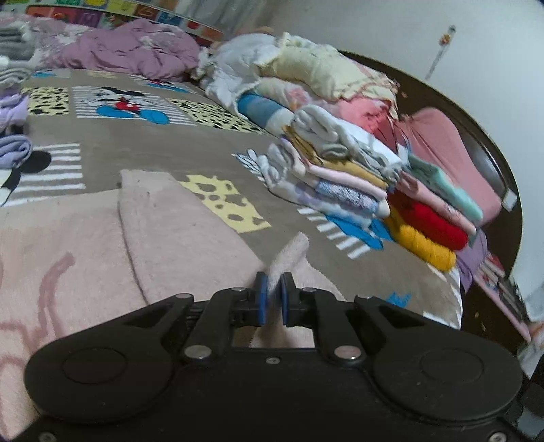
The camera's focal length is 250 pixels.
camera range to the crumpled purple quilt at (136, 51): 90.1 centimetres
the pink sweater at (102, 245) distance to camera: 16.0 centimetres
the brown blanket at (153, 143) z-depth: 39.0 centimetres
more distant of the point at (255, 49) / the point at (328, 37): The point at (328, 37)
